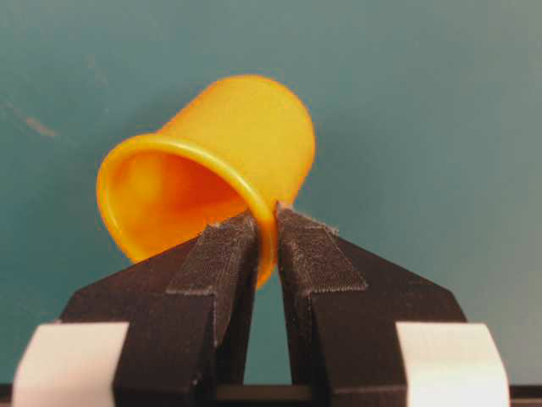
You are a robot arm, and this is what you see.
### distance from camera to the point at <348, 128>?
Approximately 10.4 in.

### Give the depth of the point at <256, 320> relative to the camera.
Approximately 11.9 in.

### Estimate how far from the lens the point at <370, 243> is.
Depth: 11.1 in.

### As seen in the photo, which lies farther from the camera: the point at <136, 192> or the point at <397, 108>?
That would be the point at <397, 108>.

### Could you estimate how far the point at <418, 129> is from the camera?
Looks like 10.1 in.

